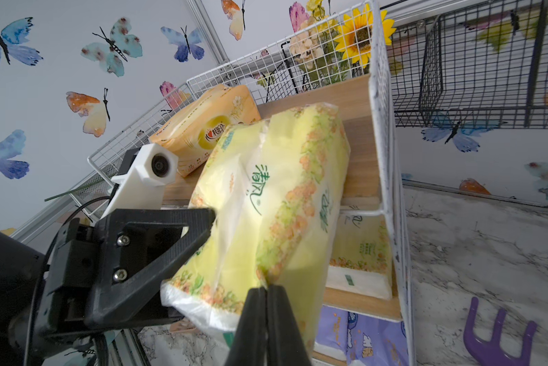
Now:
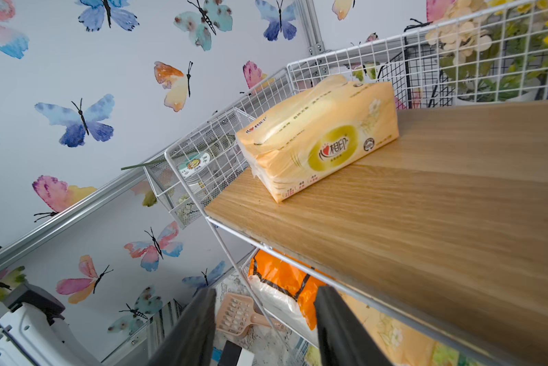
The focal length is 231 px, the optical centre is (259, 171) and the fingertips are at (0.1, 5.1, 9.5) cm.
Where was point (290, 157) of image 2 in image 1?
[184, 142]
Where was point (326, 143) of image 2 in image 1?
[208, 129]
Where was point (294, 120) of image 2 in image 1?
[188, 118]
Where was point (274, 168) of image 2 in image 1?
[174, 151]
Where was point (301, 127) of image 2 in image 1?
[191, 122]
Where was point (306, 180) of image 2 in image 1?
[201, 157]
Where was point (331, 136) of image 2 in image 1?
[211, 124]
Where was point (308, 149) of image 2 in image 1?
[196, 135]
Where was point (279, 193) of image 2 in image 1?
[182, 169]
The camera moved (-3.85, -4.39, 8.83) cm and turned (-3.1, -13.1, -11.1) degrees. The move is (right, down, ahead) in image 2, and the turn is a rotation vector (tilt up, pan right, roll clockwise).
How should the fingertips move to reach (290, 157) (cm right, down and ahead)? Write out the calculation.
In image 1: (184, 142)
Lens distortion: small
With the camera's turn undone = (184, 142) rotated by (3.1, 13.1, 11.1) degrees = (246, 122)
Parallax in x = 246 - 290 = -44 px
Pixels from centre = 246 - 259 = -13 px
Depth = (focal length * move right - pixels from centre * move ahead) / parallax = (231 * (-3.85) - (-13) * 8.83) / (-44) = (-889.35 - (-114.79)) / (-44) = -774.56 / (-44) = 17.6 cm
Right of the camera = (x - centre x) * depth / focal length = (290 - 259) * 17.6 / 231 = 2.4 cm
Down from the camera = (y - centre y) * depth / focal length = (157 - 171) * 17.6 / 231 = -1.1 cm
Offset = (right, down, depth) - fingertips = (2.4, -1.1, 17.6) - (0.1, 5.1, 9.5) = (2.3, -6.2, 8.1) cm
Between the fingers? no
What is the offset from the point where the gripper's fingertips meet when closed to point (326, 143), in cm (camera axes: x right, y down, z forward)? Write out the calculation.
In image 1: (208, 129)
Lens distortion: small
With the camera's turn undone = (208, 129) rotated by (3.1, 13.1, 11.1) degrees = (271, 113)
Parallax in x = 271 - 326 = -55 px
Pixels from centre = 271 - 259 = 12 px
Depth = (focal length * move right - pixels from centre * move ahead) / parallax = (231 * (-3.85) - 12 * 8.83) / (-55) = (-889.35 - 105.96) / (-55) = -995.31 / (-55) = 18.1 cm
Right of the camera = (x - centre x) * depth / focal length = (326 - 259) * 18.1 / 231 = 5.2 cm
Down from the camera = (y - centre y) * depth / focal length = (143 - 171) * 18.1 / 231 = -2.2 cm
Offset = (right, down, depth) - fingertips = (5.2, -2.2, 18.1) - (0.1, 5.1, 9.5) = (5.1, -7.3, 8.6) cm
Between the fingers? no
